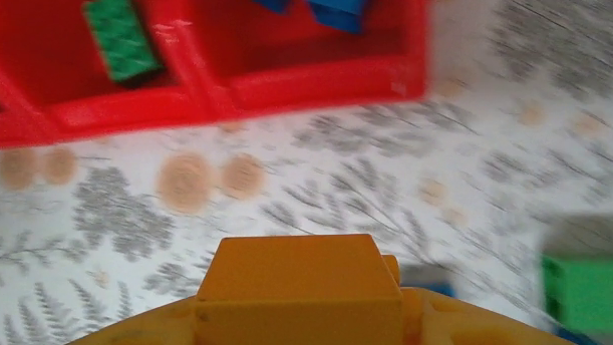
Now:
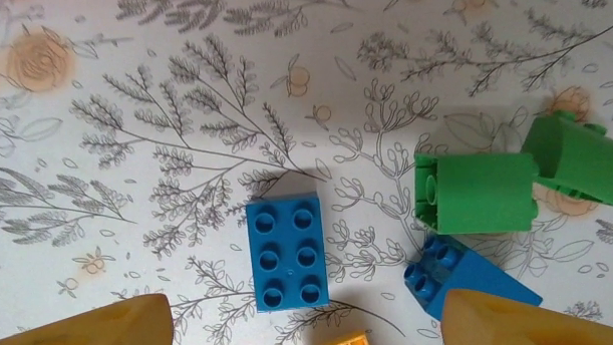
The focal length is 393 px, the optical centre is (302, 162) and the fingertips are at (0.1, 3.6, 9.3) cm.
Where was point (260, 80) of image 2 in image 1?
[401, 191]
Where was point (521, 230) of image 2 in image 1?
out of view
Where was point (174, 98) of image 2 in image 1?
[334, 204]
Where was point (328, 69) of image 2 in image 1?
[457, 182]
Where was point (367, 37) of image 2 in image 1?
[490, 156]
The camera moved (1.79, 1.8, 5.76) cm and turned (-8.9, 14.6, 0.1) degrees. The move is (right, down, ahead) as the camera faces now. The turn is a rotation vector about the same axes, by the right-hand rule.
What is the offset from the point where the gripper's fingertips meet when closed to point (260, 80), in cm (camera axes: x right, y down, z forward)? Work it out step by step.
Match in image 1: (401, 191)
Lens distortion: small
With the camera's turn undone = (401, 191) rotated by (8.9, -14.6, -0.1) degrees = (299, 129)
Disparity in y = 129 − 80 = 49 px
Pixels from centre = 129 − 162 = -33 px
Depth = (focal length × move down − pixels from centre × move ahead) ÷ disparity = (393 × 1.8 − (-33) × 5.76) ÷ 49 = (707.4 − (-190.08)) ÷ 49 = 897.48 ÷ 49 = 18.3 cm
Right of the camera = (x − centre x) × depth ÷ focal length = (260 − 302) × 18.3 ÷ 393 = -2.0 cm
Down from the camera = (y − centre y) × depth ÷ focal length = (80 − 162) × 18.3 ÷ 393 = -3.8 cm
Offset = (right, down, depth) − fingertips = (-2.0, -3.8, 18.3) − (0.1, 3.6, 9.3) = (-2.1, -7.4, 9.0) cm
Between the fingers? no
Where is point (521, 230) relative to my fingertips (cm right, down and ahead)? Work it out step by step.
Match in image 1: out of view, so can't triangulate
Estimated depth ≈ 15.6 cm
Right of the camera = (x − centre x) × depth ÷ focal length = (521 − 302) × 15.6 ÷ 393 = 8.7 cm
Down from the camera = (y − centre y) × depth ÷ focal length = (230 − 162) × 15.6 ÷ 393 = 2.7 cm
Offset = (right, down, depth) − fingertips = (8.7, 2.7, 15.6) − (0.1, 3.6, 9.3) = (8.6, -0.9, 6.3) cm
Between the fingers? no
